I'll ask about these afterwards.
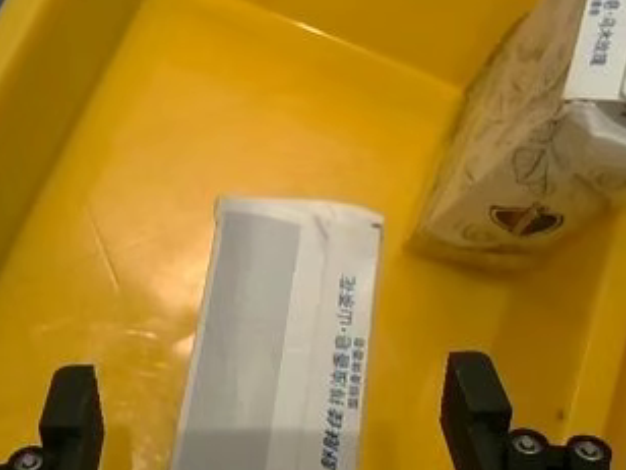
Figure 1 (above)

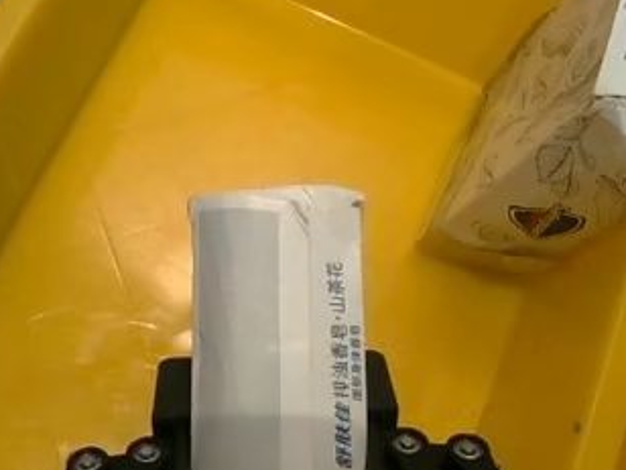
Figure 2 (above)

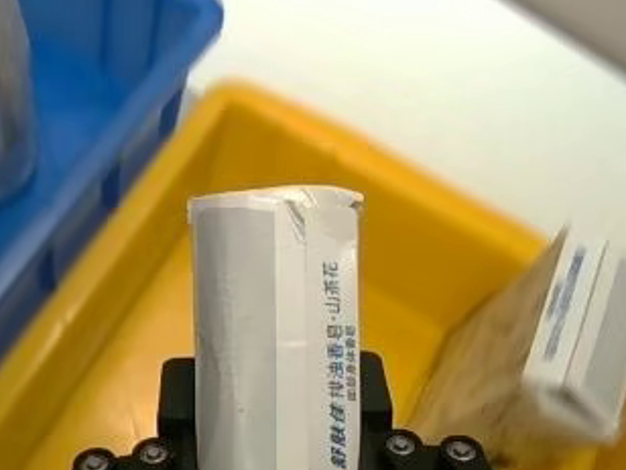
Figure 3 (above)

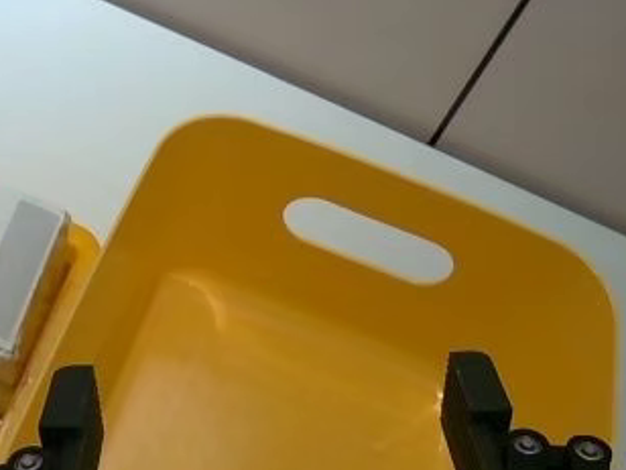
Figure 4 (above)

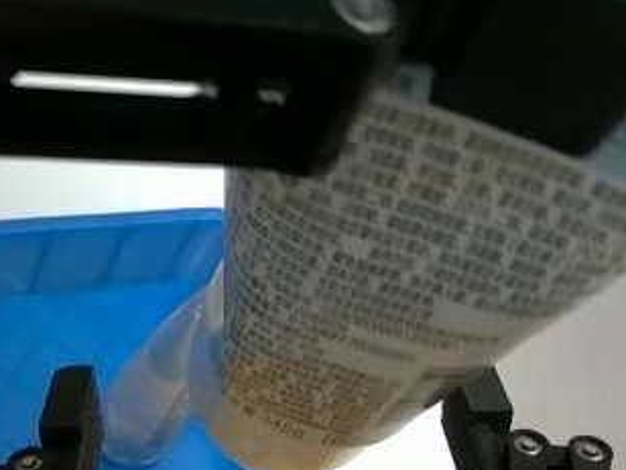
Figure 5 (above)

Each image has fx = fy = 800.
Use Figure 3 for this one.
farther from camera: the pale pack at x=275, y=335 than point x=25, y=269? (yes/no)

no

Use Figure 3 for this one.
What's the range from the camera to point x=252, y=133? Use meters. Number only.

0.300

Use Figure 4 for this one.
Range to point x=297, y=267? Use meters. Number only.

0.378

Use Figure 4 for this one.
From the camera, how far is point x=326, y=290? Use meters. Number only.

0.386

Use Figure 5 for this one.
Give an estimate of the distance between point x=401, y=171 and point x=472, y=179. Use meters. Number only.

0.008

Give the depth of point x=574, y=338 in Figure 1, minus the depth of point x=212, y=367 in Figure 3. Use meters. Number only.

0.054

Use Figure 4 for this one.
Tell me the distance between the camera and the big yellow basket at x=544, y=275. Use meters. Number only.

0.332

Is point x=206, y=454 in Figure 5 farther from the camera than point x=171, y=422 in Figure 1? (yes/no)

yes

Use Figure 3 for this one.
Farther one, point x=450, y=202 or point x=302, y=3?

point x=302, y=3

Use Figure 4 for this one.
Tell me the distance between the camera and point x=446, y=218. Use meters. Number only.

0.328

